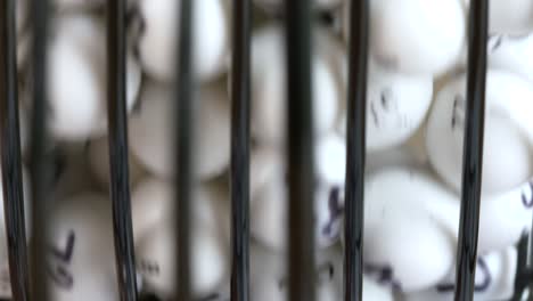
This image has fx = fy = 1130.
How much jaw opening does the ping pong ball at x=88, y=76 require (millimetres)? 40
